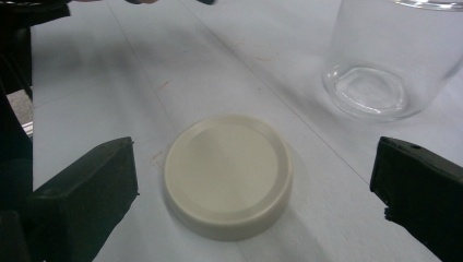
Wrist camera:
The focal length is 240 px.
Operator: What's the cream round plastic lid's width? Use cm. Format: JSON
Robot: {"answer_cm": 7.7}
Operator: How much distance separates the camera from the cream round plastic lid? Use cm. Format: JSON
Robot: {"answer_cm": 15.2}
